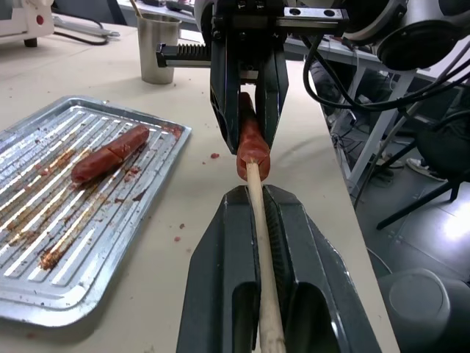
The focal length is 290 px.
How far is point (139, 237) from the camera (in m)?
0.192
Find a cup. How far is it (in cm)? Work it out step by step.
Position in the image: (157, 29)
Endpoints: (151, 83), (159, 14)
Apparent size = √((159 − 151)² + (83 − 14)²) = 69 px
Actual size ≈ 10.1 cm
Distance from the camera = focal length × actual size ÷ apparent size = 290 × 10.1 ÷ 69 = 42.4 cm
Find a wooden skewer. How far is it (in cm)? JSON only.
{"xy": [272, 332], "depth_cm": 6.2}
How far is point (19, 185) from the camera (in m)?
0.209
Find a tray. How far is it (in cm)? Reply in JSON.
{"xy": [67, 233], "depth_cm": 18.2}
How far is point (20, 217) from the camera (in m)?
0.187
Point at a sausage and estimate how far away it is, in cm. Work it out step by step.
Position in the image: (111, 154)
Endpoints: (105, 146), (116, 164)
Apparent size = √((116 − 105)² + (164 − 146)²) = 21 px
Actual size ≈ 1.8 cm
Distance from the camera = focal length × actual size ÷ apparent size = 290 × 1.8 ÷ 21 = 24.9 cm
